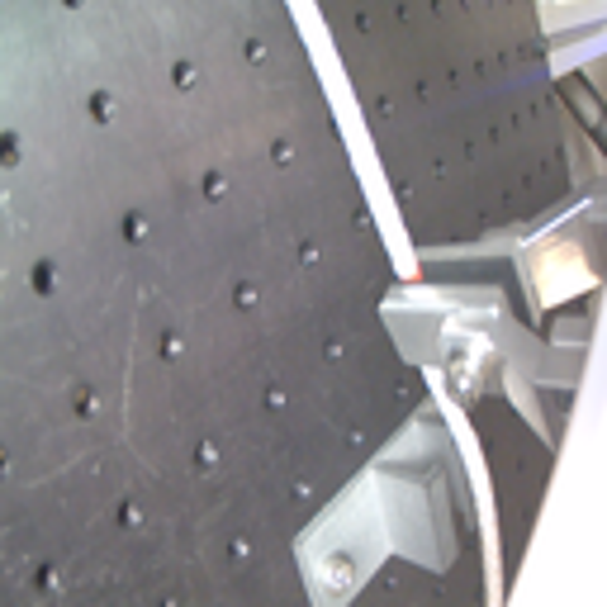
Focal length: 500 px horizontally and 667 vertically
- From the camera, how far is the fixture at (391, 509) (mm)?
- 161 mm.
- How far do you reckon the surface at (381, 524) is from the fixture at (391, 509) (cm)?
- 0.7 cm.
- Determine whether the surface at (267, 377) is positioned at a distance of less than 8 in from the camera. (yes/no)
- Yes.
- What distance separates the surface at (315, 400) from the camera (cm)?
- 15.1 cm.
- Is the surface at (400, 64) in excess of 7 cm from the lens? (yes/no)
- Yes.
